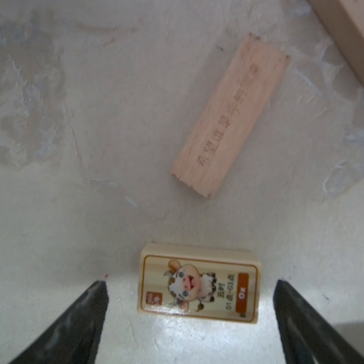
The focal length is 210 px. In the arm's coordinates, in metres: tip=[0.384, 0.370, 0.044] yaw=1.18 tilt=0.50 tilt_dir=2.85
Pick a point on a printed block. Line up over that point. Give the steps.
Printed block: at (198, 284)
Spot straight below the gripper: (190, 285)
Error right in the image ≈ 0.004 m
Error up in the image ≈ 0.001 m
Image right, in the arm's axes = (cos(yaw), sin(yaw)) = (cos(1.18), sin(1.18)) = (0.381, 0.925)
Image up, in the arm's axes = (-sin(yaw), cos(yaw)) = (-0.925, 0.381)
Move = error right × image right + error up × image up = 0.004 × (0.381, 0.925) + 0.001 × (-0.925, 0.381) = (0.001, 0.004) m
Target = tip + move = (0.384, 0.370) + (0.001, 0.004) = (0.385, 0.374) m
Length of the move = √(0.001² + 0.004²) = 0.004 m
Lined up to begin with (within 0.02 m)? 0.004 < 0.02, so yes
